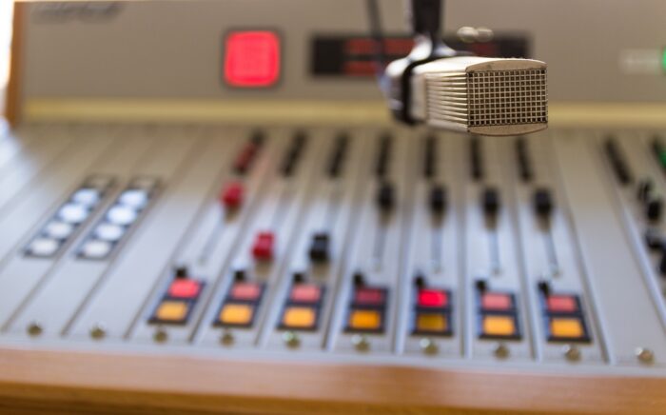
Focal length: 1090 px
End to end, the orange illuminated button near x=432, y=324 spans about 25 mm.
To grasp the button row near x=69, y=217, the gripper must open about 22 mm.
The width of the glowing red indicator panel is 59 mm.
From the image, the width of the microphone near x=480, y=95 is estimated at 40 mm.
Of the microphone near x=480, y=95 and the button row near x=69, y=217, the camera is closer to the microphone.
